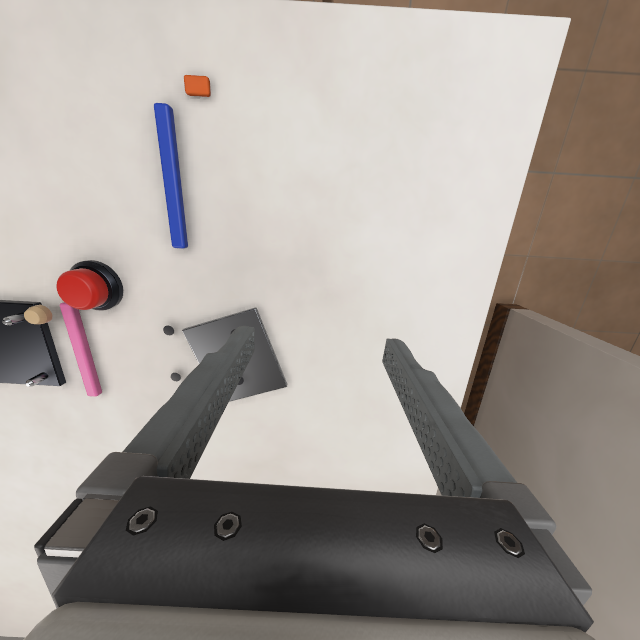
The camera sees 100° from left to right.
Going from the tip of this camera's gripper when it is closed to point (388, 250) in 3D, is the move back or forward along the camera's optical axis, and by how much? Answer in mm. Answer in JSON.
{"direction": "forward", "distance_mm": 197}

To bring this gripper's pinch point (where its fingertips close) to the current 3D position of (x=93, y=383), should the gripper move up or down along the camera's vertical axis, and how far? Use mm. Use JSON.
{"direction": "down", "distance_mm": 87}

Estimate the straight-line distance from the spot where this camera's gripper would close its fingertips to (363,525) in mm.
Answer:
120

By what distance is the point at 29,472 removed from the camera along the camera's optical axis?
20.30 inches

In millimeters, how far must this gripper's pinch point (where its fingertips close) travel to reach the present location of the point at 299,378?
281

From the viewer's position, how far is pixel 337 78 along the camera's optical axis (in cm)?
30.1

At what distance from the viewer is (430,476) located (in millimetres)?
504

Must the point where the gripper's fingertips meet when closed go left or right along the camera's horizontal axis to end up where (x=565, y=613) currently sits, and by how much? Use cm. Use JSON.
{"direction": "right", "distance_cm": 3.8}

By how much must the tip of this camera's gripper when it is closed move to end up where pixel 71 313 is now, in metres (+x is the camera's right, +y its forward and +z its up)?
(-0.361, 0.220, 0.025)

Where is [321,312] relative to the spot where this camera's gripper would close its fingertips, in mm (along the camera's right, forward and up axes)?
(2, 229, 27)

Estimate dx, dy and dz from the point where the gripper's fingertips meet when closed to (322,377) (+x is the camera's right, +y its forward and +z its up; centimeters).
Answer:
(0.4, 26.6, -7.8)

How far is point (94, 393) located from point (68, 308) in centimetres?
14.5

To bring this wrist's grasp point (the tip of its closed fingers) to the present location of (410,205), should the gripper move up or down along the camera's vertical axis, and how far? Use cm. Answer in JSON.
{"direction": "up", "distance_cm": 16.3}

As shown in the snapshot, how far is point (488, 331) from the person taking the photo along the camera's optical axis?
3.904 feet

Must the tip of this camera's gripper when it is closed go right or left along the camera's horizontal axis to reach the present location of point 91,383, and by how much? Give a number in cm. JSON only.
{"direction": "left", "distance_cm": 36.6}

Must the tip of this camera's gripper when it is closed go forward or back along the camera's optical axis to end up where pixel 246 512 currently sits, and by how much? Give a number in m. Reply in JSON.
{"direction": "back", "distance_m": 0.117}

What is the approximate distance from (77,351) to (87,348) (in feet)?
0.04

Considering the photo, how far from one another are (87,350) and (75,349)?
0.046 ft

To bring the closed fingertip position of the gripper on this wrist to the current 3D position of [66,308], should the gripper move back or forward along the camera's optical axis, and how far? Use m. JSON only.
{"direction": "forward", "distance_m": 0.217}

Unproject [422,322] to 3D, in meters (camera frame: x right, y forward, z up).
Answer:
(0.153, 0.399, -0.004)
